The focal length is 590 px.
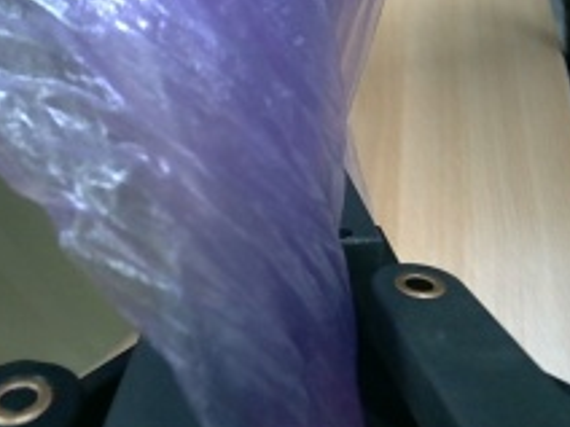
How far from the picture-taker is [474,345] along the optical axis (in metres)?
0.07

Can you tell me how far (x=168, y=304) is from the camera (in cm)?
6.3

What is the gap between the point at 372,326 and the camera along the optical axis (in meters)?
0.08

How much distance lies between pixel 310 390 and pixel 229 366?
1.3 cm

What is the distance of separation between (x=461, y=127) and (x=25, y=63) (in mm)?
266

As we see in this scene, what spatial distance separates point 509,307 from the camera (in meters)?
0.24

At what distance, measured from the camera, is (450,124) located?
0.30 meters

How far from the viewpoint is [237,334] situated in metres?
0.07

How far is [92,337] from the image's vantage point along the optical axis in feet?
0.73

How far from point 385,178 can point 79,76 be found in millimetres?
234

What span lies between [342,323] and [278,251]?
16 mm

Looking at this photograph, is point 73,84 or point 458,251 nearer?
point 73,84

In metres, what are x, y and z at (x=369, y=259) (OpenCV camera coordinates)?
(0.012, 0.007, 0.087)

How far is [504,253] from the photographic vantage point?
25.2 centimetres

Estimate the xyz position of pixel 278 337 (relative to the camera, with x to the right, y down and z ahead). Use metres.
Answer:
(-0.001, 0.014, 0.069)

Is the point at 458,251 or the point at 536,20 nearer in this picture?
the point at 458,251

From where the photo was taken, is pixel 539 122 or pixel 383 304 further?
pixel 539 122

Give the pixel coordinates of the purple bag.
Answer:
(200,159)
